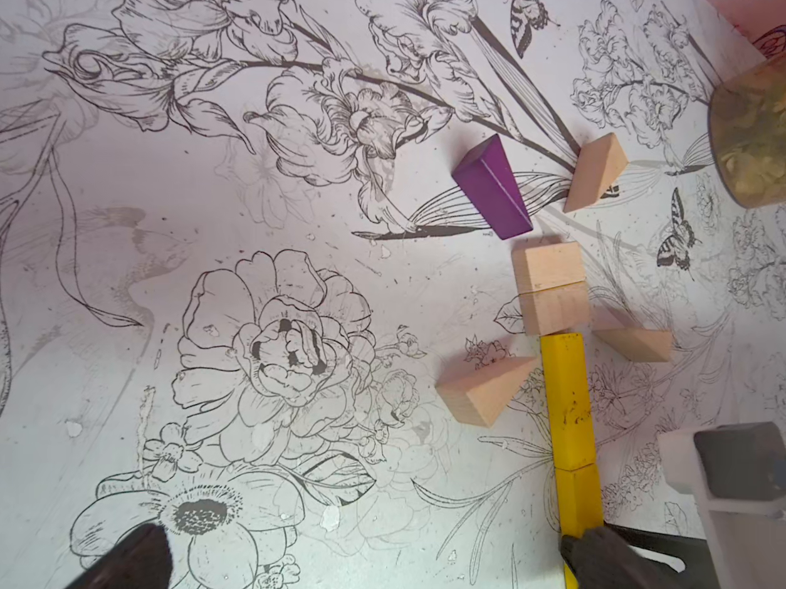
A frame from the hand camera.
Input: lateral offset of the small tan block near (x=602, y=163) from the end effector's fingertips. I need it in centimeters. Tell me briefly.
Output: It's 17.9 centimeters to the right.
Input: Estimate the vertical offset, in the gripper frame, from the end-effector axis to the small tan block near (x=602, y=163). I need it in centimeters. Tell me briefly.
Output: Go 3.6 centimeters up.
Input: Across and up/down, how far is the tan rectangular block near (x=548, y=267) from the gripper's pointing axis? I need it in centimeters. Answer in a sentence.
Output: Move the gripper 12.5 centimeters to the right and 2.4 centimeters down.
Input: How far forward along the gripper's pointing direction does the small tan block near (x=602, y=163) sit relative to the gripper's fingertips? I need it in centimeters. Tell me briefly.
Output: 28.3 centimeters more.
